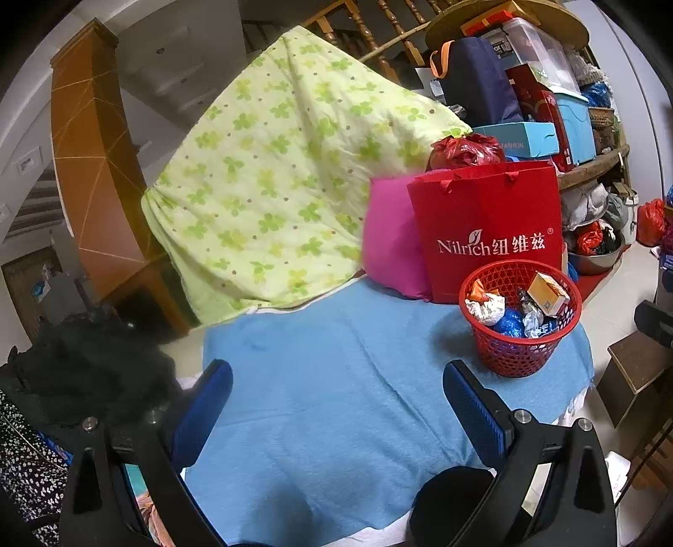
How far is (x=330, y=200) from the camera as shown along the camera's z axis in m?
1.14

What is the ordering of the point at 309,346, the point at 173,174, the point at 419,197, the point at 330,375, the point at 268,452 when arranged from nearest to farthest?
1. the point at 268,452
2. the point at 419,197
3. the point at 330,375
4. the point at 309,346
5. the point at 173,174

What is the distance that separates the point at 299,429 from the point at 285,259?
0.81 metres

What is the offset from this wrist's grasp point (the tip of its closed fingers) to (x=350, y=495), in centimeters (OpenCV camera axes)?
(2.2, 28.2, 17.2)

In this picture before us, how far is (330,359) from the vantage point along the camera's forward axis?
63.0cm

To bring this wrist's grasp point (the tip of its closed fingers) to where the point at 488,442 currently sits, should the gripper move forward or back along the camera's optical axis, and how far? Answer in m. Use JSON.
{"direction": "back", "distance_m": 0.065}

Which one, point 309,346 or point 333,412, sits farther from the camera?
point 309,346

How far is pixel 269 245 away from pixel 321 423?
875 millimetres

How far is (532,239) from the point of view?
0.41 metres

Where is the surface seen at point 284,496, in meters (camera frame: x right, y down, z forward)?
(-0.087, 0.350, 0.324)

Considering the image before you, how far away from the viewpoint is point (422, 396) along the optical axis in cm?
42.5

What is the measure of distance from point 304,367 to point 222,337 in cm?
37.5

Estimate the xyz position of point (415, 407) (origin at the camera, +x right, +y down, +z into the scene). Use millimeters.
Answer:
(141, 210, 409)

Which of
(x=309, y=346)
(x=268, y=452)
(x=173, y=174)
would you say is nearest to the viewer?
(x=268, y=452)

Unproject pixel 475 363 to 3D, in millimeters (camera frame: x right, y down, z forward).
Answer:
(274, 147, 437)

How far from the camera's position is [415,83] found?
1.15 meters

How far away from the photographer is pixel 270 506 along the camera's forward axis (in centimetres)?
31.0

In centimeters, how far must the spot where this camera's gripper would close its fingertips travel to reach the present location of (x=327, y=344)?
57.6

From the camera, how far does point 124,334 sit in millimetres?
778

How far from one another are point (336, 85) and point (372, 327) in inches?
39.01

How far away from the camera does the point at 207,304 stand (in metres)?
1.18

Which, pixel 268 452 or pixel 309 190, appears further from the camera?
pixel 309 190

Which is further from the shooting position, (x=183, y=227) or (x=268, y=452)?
(x=183, y=227)

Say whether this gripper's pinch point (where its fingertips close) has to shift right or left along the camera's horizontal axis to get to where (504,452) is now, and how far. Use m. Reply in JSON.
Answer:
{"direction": "right", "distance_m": 0.053}

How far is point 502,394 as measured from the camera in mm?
357

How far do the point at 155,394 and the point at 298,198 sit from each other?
997 mm

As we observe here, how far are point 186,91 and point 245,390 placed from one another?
3750 mm
